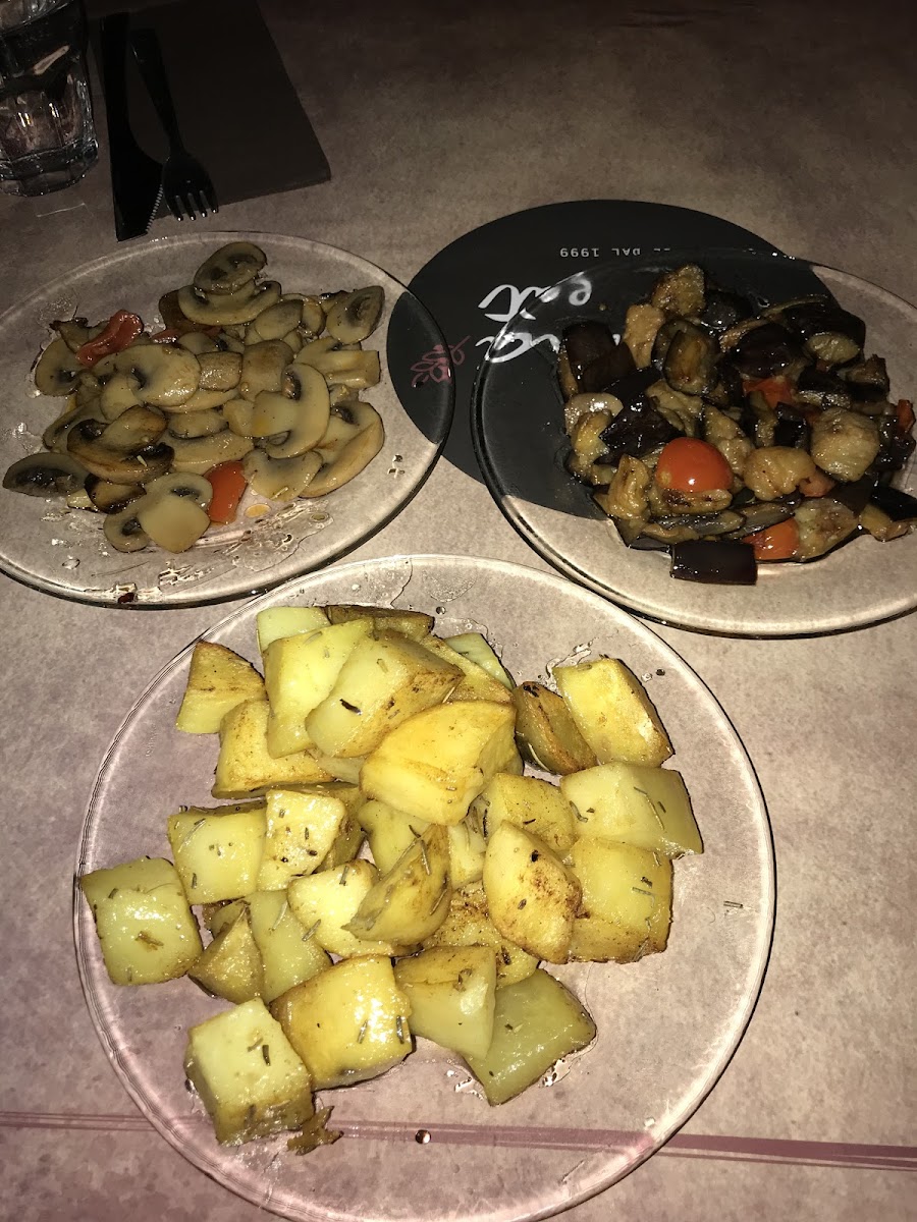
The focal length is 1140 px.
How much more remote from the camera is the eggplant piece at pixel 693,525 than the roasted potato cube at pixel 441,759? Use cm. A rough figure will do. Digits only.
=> 8
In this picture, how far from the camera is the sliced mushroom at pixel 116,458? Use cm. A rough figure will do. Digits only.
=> 43
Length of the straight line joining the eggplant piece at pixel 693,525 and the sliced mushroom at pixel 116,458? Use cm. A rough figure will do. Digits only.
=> 22
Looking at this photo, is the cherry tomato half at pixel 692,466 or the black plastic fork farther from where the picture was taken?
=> black plastic fork
